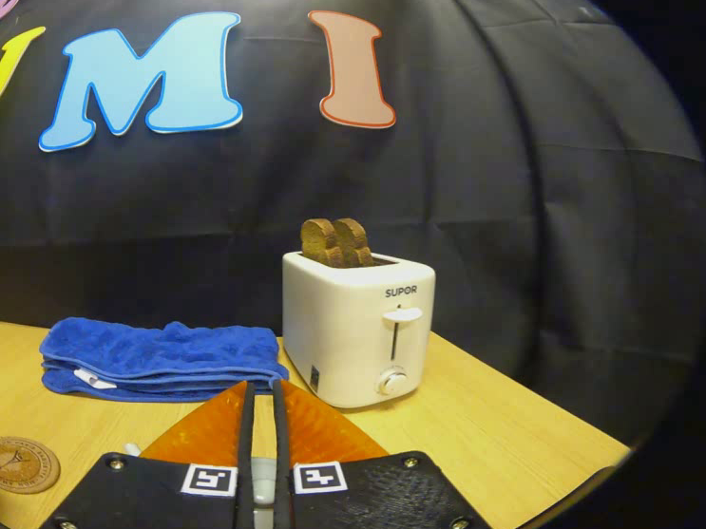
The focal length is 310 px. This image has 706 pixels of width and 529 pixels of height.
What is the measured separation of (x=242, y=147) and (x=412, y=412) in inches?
18.34

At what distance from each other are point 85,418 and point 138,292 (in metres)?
0.264

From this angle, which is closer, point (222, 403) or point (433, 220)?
point (222, 403)

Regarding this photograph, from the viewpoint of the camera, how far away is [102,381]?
0.238 m

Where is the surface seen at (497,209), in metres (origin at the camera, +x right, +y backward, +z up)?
(0.285, -0.534, 0.111)

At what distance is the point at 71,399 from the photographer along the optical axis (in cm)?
19.8

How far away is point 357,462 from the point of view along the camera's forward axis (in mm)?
71

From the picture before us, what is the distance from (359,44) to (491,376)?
0.682 meters

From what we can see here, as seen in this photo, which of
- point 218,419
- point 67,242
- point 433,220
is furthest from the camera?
point 433,220

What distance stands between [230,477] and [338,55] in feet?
2.131

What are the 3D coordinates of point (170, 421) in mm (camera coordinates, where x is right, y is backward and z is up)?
(-165, -226, -183)

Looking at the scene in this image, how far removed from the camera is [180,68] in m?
0.344

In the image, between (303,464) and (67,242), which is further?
(67,242)

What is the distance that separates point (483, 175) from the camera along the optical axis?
53.8 centimetres

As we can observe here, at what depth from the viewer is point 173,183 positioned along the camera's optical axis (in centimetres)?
38.3

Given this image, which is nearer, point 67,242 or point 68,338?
point 68,338

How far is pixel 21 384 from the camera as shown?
6.80 inches

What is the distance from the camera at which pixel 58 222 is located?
309mm

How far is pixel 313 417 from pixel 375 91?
1.939 ft

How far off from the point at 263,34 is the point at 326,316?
1.814 feet

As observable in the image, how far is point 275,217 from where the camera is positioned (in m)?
0.463

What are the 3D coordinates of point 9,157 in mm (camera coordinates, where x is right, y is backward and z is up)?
(-562, -233, 217)

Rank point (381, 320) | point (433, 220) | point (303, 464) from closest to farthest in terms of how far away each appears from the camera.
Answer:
point (303, 464) → point (381, 320) → point (433, 220)
